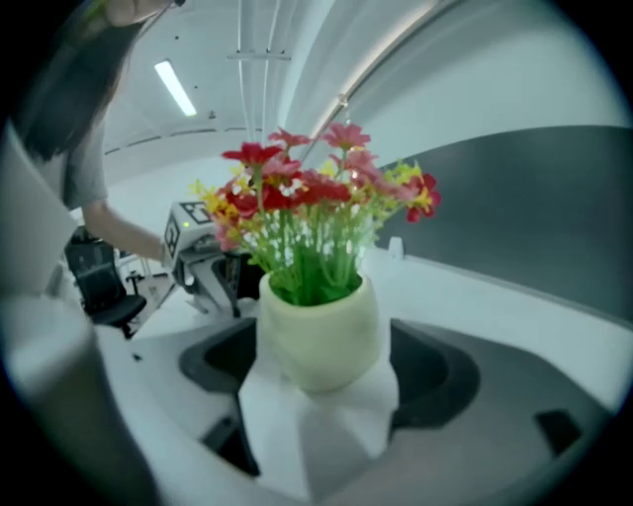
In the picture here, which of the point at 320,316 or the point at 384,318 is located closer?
the point at 320,316

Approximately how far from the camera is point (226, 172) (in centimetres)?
292.9

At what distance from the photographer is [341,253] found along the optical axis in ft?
0.318

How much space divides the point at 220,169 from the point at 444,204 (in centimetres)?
406.3

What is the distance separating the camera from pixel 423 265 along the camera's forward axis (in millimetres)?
297

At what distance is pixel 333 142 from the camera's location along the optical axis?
80 mm

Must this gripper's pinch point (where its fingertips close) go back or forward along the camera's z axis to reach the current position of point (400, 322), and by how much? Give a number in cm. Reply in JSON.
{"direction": "back", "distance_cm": 3.7}

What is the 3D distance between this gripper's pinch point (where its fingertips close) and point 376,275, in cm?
24.4

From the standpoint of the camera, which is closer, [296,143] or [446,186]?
[296,143]

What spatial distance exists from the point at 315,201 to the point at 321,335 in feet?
0.272

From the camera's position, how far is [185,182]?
2.578 m

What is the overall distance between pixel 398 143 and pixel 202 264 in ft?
2.765

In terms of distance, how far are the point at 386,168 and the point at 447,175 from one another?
16.4 cm

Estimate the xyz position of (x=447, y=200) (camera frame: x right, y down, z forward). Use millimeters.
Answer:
(249, -96, 226)

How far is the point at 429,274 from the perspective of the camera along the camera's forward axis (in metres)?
0.256

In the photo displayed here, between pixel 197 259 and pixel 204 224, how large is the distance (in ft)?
0.152

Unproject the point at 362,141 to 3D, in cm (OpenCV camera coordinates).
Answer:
(2.7, -6.6, 7.7)

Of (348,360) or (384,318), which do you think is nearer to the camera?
(348,360)

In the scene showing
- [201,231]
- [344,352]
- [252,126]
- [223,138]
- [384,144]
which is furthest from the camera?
[223,138]

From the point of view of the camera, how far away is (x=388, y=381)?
0.326ft

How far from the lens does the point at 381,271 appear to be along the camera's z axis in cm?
32.6

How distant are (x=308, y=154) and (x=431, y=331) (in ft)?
7.035

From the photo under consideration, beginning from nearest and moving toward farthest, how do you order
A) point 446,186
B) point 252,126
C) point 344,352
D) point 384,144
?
point 344,352 → point 446,186 → point 384,144 → point 252,126

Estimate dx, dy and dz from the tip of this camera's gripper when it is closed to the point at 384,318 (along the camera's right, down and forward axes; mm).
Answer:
(96, 39, 75)

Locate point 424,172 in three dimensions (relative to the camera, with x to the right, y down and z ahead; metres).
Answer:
(0.225, -0.164, 0.254)

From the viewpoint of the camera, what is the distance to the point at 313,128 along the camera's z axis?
1.322 meters

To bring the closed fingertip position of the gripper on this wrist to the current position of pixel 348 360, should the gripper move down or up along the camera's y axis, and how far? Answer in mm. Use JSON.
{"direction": "down", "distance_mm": 28}
